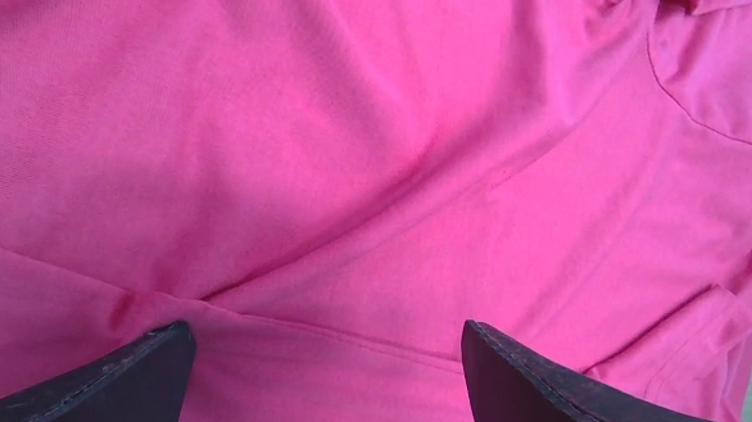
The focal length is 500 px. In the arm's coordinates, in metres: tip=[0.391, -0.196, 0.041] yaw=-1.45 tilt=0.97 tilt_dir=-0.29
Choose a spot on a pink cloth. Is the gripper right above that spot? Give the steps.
Pink cloth: at (322, 162)
Spot straight below the gripper: (293, 324)
Gap right in the picture ≈ 0.010 m
Gap up in the picture ≈ 0.054 m
Picture right, in the arm's axes = (cos(yaw), sin(yaw)) = (cos(-1.45), sin(-1.45)) = (0.121, -0.993)
Picture up, in the arm's axes = (-sin(yaw), cos(yaw)) = (0.993, 0.121)
Move = gap right * picture right + gap up * picture up = 0.010 * (0.121, -0.993) + 0.054 * (0.993, 0.121) = (0.055, -0.003) m
Goal = tip + move = (0.391, -0.196) + (0.055, -0.003) = (0.446, -0.199) m
Distance to move = sqrt(0.055^2 + (-0.003)^2) = 0.055 m
Lined up (within 0.02 m)? 0.055 >= 0.02, so no
